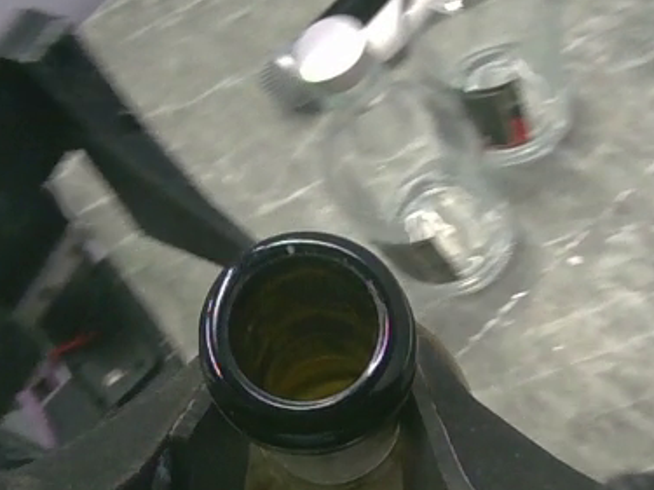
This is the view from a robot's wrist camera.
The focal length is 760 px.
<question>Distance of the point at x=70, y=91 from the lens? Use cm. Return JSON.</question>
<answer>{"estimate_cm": 24.4}</answer>
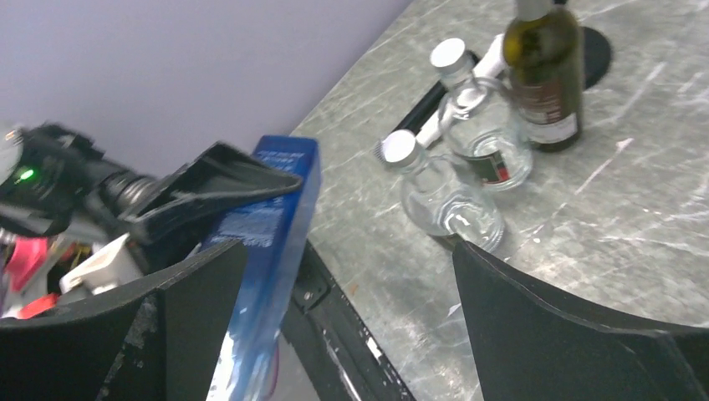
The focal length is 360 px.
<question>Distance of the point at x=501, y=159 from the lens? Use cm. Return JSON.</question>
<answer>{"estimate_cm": 44.0}</answer>
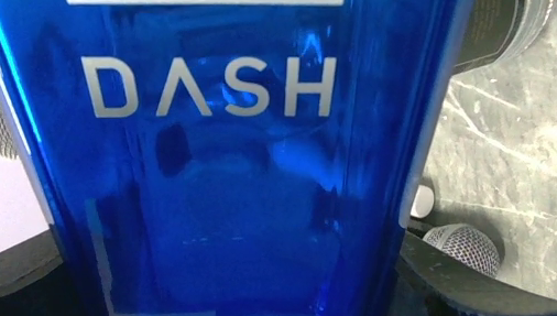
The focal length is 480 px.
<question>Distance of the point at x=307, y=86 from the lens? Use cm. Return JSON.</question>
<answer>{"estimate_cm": 6.8}</answer>
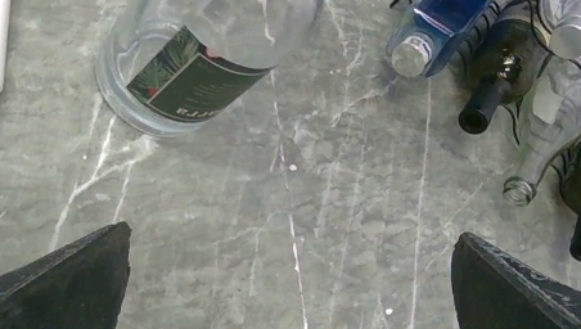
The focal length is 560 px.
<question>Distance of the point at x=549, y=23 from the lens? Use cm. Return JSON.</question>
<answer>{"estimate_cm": 58.0}</answer>
